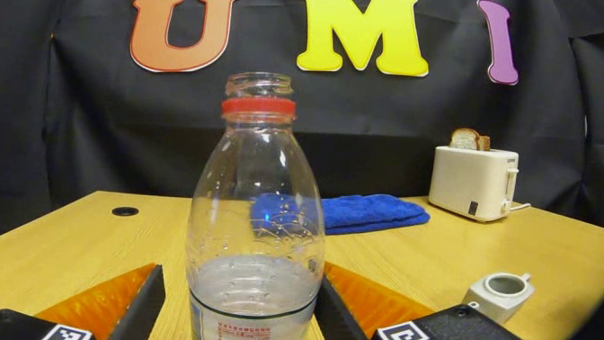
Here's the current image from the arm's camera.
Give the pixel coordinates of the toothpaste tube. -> I don't see the toothpaste tube anywhere in the frame.
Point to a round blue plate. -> This image doesn't seem to have a round blue plate in it.
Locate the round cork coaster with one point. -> I'd need a view that shows the round cork coaster, and this one doesn't.
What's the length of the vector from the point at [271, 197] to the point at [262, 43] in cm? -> approx 59.4 centimetres
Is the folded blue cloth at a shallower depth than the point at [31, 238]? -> No.
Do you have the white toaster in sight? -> Yes.
